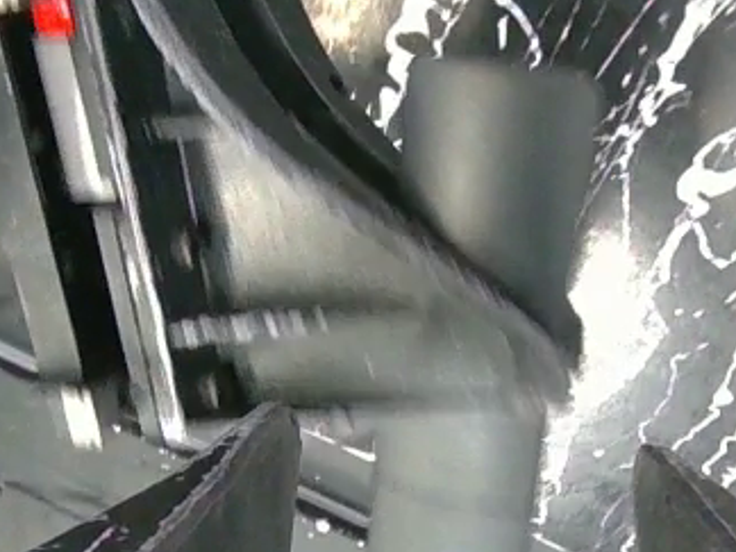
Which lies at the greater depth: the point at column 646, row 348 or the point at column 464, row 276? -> the point at column 646, row 348
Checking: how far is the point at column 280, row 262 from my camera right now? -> 0.183 m
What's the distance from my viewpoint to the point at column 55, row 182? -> 0.177 m
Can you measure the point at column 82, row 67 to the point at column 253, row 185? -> 0.036 m
